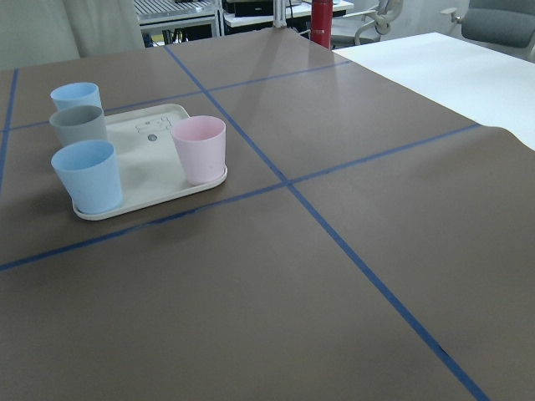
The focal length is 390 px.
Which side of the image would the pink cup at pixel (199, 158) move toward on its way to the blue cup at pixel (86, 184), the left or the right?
Left.

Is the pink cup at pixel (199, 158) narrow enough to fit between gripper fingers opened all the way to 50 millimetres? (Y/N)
N.

